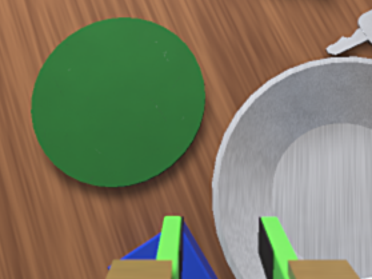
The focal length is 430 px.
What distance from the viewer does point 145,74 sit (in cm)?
25.9

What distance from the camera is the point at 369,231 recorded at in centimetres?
23.2

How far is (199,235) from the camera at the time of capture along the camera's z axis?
24.3cm

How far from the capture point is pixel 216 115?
0.834 feet
